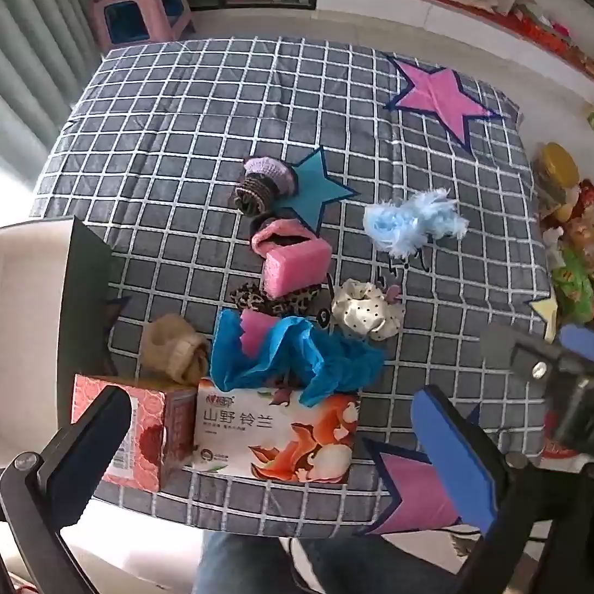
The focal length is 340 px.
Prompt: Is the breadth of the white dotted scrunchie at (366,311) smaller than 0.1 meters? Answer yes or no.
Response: yes

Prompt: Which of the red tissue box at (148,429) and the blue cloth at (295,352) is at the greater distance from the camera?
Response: the blue cloth

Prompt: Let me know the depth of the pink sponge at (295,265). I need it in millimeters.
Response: 314 millimeters

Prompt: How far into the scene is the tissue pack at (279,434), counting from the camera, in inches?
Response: 11.1 inches

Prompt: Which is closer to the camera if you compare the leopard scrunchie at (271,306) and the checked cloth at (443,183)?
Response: the leopard scrunchie

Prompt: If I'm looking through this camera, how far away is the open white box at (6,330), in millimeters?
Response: 361 millimeters

